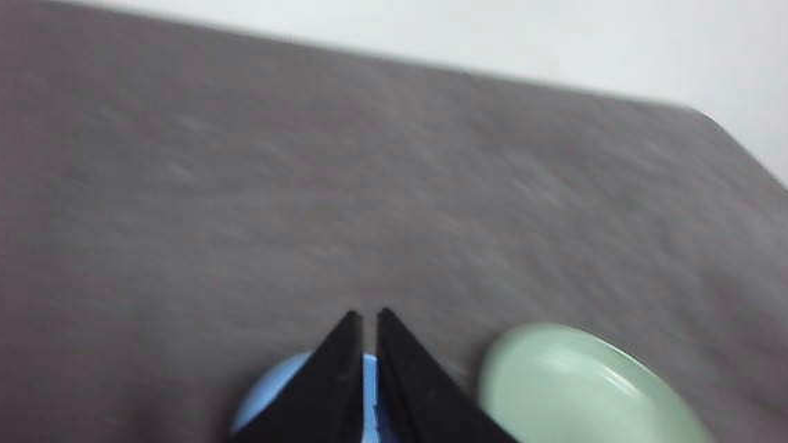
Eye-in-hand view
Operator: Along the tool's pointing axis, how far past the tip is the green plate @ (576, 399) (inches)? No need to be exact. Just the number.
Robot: 12
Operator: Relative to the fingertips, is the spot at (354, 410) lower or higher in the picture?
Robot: lower
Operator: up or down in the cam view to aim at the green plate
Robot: down
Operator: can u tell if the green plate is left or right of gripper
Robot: right
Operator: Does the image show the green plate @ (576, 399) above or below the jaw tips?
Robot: below
